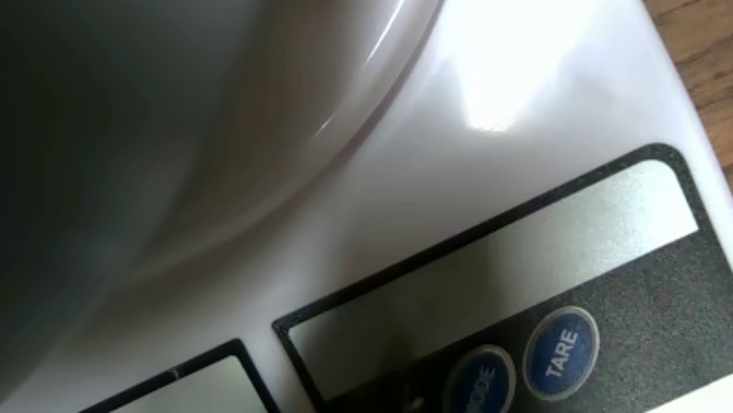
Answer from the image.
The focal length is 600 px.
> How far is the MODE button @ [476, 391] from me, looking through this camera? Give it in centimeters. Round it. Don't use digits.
nine centimetres
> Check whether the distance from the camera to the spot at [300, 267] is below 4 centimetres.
no
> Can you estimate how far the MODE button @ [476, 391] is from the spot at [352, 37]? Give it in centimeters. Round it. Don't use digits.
six centimetres
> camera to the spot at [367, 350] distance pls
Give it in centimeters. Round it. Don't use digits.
ten centimetres
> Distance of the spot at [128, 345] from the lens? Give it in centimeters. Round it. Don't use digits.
ten centimetres
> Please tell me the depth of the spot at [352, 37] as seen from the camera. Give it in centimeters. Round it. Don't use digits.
nine centimetres
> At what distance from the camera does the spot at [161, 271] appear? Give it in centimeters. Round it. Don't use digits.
ten centimetres
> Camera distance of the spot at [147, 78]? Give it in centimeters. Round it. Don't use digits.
nine centimetres
